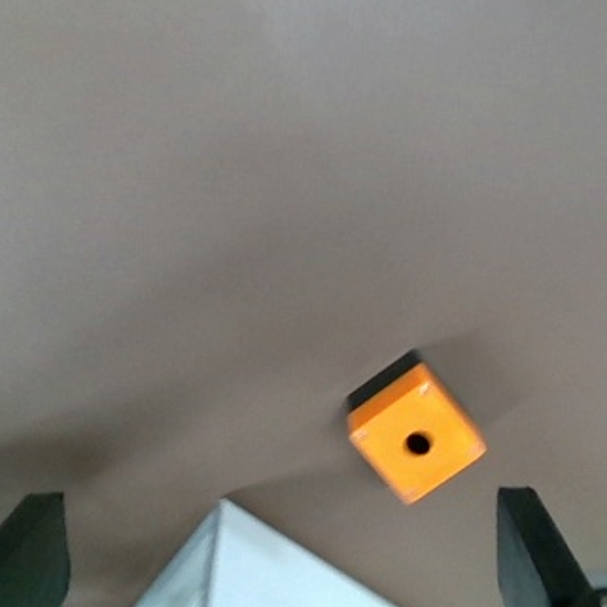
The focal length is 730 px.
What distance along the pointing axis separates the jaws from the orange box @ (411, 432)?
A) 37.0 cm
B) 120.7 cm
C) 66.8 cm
A) 37.0 cm
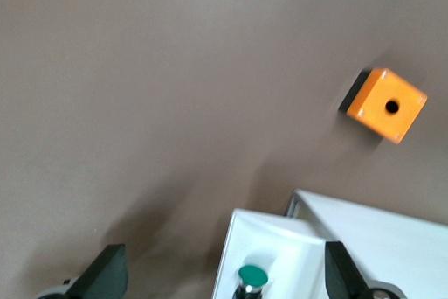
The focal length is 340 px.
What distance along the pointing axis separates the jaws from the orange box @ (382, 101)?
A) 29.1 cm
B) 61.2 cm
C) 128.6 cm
A) 29.1 cm
